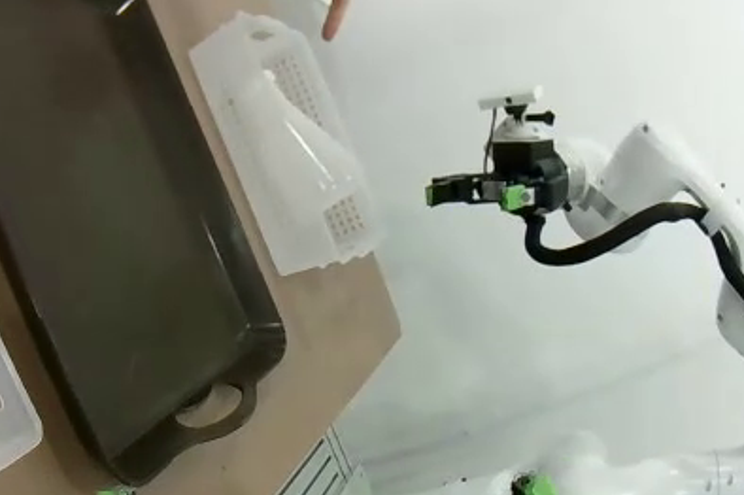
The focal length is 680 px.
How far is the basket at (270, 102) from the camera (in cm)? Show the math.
Real span ≈ 27.8 cm
Edges: (235, 17), (336, 262)
Apparent span = √((336 − 235)² + (262 − 17)²) = 265 px
Distance from the camera = focal length × real span ÷ apparent span = 680 × 27.8 ÷ 265 = 71.3 cm
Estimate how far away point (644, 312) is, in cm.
163.9
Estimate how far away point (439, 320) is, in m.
1.801
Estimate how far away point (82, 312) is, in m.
0.435
